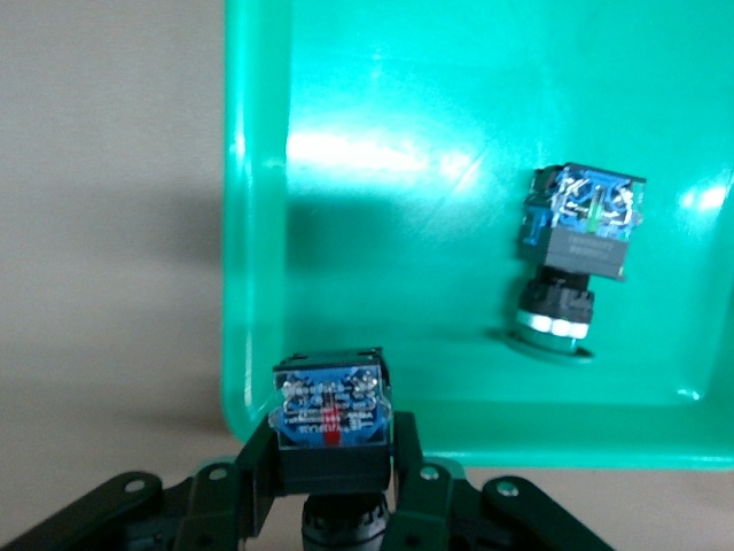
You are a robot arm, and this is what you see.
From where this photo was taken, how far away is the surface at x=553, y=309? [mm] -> 179 mm
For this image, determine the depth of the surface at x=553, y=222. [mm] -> 173 mm
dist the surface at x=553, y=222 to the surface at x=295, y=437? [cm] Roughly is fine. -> 12 cm
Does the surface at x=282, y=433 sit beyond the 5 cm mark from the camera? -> yes
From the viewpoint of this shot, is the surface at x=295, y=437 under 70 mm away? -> no
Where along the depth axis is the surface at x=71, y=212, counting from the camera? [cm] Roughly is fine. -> 18 cm
